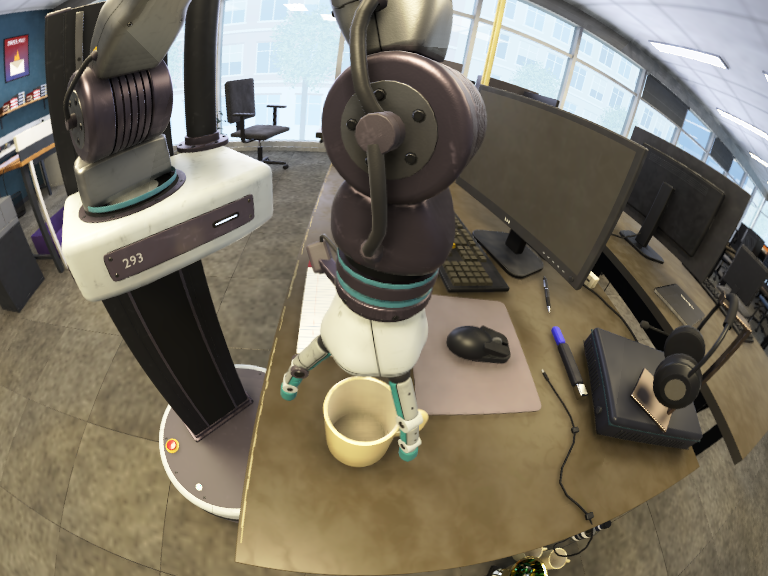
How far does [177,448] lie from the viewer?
67.8 centimetres

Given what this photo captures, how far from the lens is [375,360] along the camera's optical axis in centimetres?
18.5

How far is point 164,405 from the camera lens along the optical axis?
980 millimetres

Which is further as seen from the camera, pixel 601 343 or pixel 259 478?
pixel 601 343

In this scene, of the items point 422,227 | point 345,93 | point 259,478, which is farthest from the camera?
point 259,478

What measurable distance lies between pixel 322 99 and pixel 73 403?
18.845 meters

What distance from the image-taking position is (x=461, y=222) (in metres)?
0.823

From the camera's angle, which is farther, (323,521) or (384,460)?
(384,460)

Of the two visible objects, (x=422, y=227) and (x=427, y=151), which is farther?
(x=422, y=227)

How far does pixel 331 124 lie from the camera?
111 millimetres

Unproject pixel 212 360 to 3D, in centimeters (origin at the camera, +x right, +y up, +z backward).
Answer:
(-41.3, -17.4, -65.1)

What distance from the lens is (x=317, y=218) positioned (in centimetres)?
75.6

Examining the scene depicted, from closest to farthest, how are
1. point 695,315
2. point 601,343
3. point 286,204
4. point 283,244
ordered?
point 601,343 → point 695,315 → point 283,244 → point 286,204

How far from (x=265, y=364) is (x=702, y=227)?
1.740 metres

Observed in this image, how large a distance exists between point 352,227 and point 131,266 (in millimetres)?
258

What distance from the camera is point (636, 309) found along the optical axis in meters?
0.731

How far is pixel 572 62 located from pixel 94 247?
4.921m

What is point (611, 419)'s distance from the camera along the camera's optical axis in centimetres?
34.9

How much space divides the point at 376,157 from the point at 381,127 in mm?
11

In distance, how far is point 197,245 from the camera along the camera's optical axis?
29.2 centimetres

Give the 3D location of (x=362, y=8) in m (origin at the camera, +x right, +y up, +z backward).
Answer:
(-0.008, 0.100, -0.078)

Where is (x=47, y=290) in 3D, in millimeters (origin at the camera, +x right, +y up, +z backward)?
(-2325, -17, -1216)

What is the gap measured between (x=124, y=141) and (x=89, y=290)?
0.510 ft
